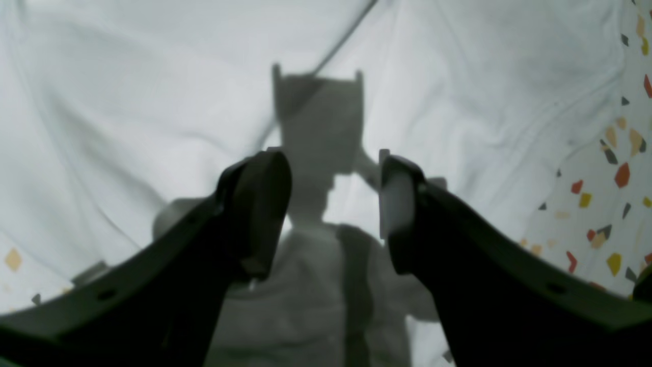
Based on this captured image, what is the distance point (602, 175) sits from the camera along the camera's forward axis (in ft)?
0.539

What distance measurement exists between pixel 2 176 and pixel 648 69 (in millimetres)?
330

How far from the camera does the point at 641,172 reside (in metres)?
0.171

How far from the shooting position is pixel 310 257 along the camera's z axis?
0.130m

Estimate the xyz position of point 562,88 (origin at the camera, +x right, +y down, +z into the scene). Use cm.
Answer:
(13.1, -5.3, 15.3)

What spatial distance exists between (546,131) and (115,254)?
219 millimetres

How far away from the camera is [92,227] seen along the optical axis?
111mm

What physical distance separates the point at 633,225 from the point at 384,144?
0.580 ft

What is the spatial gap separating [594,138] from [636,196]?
5.3cm

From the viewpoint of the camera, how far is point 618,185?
0.550 ft

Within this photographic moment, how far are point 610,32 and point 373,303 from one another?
20.3cm

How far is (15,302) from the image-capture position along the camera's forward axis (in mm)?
106

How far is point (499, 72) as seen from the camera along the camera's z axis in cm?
14.4

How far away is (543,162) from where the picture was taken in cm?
15.4

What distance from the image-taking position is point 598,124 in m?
0.160

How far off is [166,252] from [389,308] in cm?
10.8

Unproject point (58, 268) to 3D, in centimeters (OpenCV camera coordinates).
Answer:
(-10.6, 3.4, 10.9)

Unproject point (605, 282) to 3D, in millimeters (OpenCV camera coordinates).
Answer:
(175, 61, 172)
